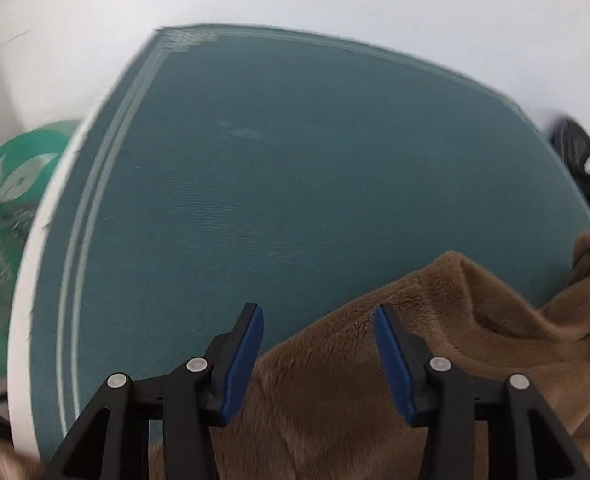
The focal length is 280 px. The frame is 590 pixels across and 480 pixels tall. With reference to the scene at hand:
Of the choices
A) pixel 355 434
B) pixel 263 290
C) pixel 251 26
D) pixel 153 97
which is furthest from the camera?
pixel 251 26

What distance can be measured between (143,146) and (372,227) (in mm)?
203

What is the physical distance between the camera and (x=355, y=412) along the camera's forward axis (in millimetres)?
136

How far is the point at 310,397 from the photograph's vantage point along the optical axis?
13.8 cm

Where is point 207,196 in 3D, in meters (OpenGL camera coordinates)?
(-0.064, 0.031, -0.197)

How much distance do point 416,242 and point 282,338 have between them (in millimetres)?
130

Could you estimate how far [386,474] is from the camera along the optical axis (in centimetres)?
11.1

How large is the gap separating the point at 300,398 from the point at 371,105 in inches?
12.02

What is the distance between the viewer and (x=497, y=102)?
0.45 metres

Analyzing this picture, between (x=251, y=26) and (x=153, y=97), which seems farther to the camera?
(x=251, y=26)

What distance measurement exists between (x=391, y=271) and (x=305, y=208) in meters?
0.08

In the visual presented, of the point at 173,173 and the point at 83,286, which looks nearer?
the point at 83,286

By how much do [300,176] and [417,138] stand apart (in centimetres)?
16.2

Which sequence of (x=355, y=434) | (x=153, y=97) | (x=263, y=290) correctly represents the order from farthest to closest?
(x=153, y=97) > (x=263, y=290) > (x=355, y=434)

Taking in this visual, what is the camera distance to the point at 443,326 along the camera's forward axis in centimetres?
16.1

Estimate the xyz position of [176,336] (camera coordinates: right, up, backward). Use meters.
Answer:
(-0.071, -0.056, -0.150)

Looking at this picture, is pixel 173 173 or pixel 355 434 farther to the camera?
pixel 173 173

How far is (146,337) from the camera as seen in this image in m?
0.15

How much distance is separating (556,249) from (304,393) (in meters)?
0.38

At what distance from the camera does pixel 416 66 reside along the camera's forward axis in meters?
0.41

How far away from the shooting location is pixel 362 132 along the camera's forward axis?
26.7cm

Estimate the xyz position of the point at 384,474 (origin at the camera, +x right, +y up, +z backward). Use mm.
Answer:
(46, -131, -112)

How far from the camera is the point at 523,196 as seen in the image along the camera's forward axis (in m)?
0.29
